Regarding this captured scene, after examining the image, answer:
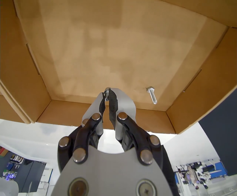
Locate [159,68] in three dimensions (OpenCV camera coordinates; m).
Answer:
(0.082, -0.048, 0.157)

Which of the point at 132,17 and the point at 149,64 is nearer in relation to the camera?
the point at 132,17

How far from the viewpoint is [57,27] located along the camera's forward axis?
120 mm

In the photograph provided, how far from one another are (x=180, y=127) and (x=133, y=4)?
23.2cm

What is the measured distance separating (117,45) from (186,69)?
13.3cm

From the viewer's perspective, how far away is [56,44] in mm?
135

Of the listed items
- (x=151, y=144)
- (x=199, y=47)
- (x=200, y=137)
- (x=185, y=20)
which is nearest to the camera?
(x=151, y=144)

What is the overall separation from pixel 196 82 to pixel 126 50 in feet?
0.48

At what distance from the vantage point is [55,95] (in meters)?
0.21

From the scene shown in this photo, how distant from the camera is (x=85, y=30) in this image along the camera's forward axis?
0.12 metres

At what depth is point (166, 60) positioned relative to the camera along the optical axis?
0.481ft

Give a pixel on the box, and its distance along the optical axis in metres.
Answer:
(118,46), 0.135 metres

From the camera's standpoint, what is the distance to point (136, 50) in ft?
0.45

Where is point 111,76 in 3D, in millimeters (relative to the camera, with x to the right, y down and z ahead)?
(-5, -36, 170)

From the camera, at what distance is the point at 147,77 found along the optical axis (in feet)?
0.56

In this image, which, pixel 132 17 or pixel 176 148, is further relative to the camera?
pixel 176 148

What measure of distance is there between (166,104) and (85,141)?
217mm

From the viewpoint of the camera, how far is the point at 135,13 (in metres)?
0.11
